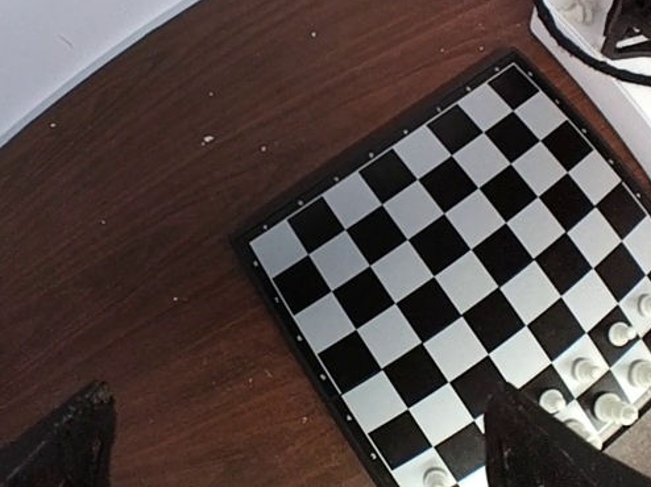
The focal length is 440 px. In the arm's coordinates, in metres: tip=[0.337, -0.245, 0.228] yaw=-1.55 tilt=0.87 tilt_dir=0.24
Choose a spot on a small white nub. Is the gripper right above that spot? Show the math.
Small white nub: pixel (620, 334)
Spot straight below the gripper: (374, 381)
Gap right in the image: about 0.171 m
Gap up in the image: about 0.013 m
Image right, in the arm's axes = (cos(yaw), sin(yaw)) = (cos(-1.55), sin(-1.55)) = (0.021, -1.000)
Image up, in the arm's axes = (-sin(yaw), cos(yaw)) = (1.000, 0.021)
Move = gap right * image right + gap up * image up = 0.171 * (0.021, -1.000) + 0.013 * (1.000, 0.021) = (0.017, -0.171) m
New position = tip + move = (0.337, -0.245) + (0.017, -0.171) = (0.354, -0.416) m
Distance to move = sqrt(0.017^2 + (-0.171)^2) = 0.172 m
Lined up (within 0.02 m)? 0.172 >= 0.02, so no
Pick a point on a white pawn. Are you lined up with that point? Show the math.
White pawn: pixel (608, 408)
Spot straight below the gripper: (374, 381)
Gap right in the image: about 0.157 m
Gap up in the image: about -0.034 m
Image right, in the arm's axes = (cos(yaw), sin(yaw)) = (cos(-1.55), sin(-1.55)) = (0.021, -1.000)
Image up, in the arm's axes = (-sin(yaw), cos(yaw)) = (1.000, 0.021)
Move = gap right * image right + gap up * image up = 0.157 * (0.021, -1.000) + (-0.034) * (1.000, 0.021) = (-0.031, -0.158) m
New position = tip + move = (0.337, -0.245) + (-0.031, -0.158) = (0.306, -0.403) m
Distance to move = sqrt((-0.031)^2 + (-0.158)^2) = 0.161 m
Lined up (within 0.02 m)? 0.161 >= 0.02, so no
